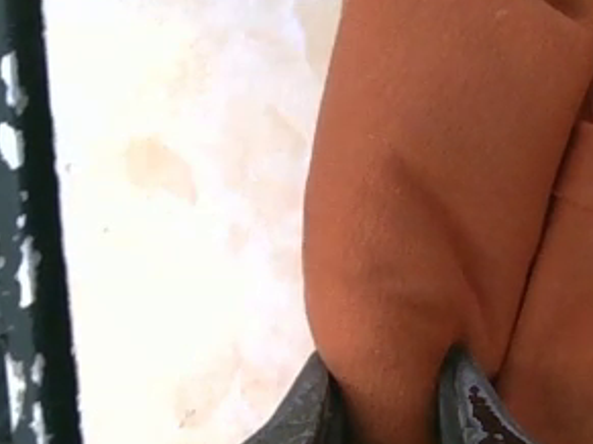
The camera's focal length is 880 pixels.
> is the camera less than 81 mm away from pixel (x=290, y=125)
no
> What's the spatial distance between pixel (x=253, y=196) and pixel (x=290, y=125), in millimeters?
They're about 17 mm apart.
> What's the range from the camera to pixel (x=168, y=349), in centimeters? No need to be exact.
Pixel (x=168, y=349) sits about 20 cm away.
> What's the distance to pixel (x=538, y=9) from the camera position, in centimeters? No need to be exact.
14 cm, roughly.
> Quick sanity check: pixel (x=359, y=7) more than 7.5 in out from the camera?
no
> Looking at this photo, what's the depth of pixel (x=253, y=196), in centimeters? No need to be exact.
Depth: 19 cm.
